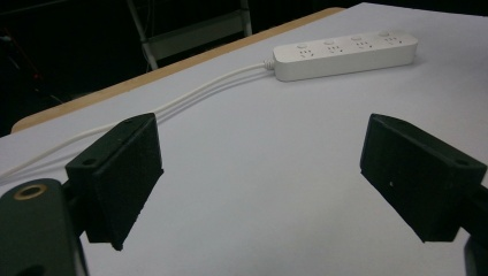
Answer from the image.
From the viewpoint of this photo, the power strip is 34.9 cm away.
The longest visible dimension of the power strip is 19.8 cm.
